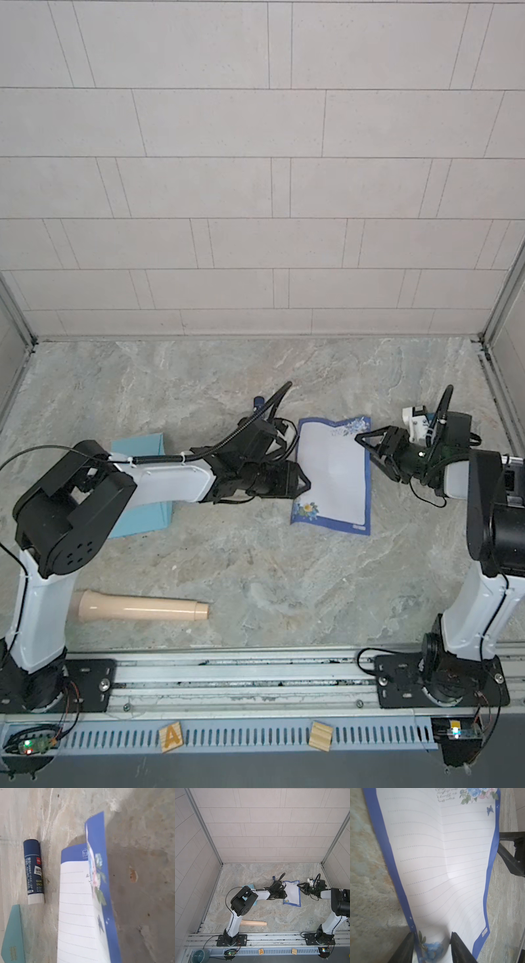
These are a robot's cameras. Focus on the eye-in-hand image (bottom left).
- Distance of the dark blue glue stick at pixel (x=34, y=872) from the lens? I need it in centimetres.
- Roughly 29.8cm.
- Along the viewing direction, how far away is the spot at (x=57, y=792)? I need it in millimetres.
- Roughly 252mm.
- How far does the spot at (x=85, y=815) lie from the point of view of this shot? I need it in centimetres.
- Roughly 19.1cm.
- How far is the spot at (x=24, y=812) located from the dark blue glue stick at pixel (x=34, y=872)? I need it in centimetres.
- Roughly 17.1cm.
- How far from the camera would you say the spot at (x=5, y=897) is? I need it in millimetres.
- Roughly 724mm.
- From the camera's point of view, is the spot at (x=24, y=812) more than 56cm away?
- No.
